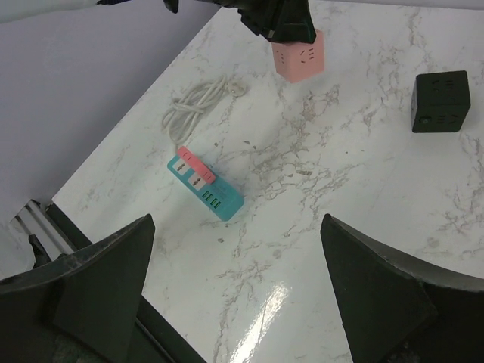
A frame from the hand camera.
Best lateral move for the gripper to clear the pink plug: left.
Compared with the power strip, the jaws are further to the right in the image.
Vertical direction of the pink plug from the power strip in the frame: up
